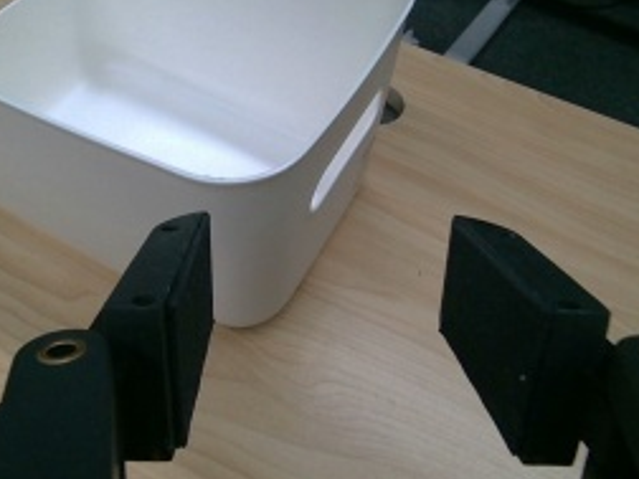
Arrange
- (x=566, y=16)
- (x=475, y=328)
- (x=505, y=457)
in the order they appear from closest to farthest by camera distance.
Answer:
(x=475, y=328) → (x=505, y=457) → (x=566, y=16)

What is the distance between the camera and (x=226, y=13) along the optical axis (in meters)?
0.368

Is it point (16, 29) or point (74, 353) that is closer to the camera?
point (74, 353)

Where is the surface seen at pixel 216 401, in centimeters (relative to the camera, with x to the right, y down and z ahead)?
(-5.7, 8.9, 30.0)

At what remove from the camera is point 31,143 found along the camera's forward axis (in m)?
0.236

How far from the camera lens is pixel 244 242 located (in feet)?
0.777

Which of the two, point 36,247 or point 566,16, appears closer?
point 36,247

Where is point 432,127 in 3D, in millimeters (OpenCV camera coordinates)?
(85, -86, 428)

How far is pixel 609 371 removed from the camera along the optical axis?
7.2 centimetres

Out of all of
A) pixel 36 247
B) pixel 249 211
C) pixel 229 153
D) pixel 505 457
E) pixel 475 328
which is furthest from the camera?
pixel 229 153

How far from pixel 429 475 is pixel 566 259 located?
0.560 ft

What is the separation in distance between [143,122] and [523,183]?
28.3 centimetres

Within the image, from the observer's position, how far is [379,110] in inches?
12.30

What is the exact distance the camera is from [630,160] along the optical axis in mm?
424

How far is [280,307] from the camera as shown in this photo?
0.314 meters

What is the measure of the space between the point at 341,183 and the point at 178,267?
0.740ft

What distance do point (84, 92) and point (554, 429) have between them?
1.398 ft

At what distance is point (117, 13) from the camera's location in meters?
0.406

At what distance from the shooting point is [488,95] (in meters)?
0.455

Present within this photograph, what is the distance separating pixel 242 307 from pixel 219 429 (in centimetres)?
6.6

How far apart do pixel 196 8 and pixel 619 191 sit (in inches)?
12.83

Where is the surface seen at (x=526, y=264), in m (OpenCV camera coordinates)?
(0.031, 0.004, 0.086)

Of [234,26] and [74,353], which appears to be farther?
[234,26]
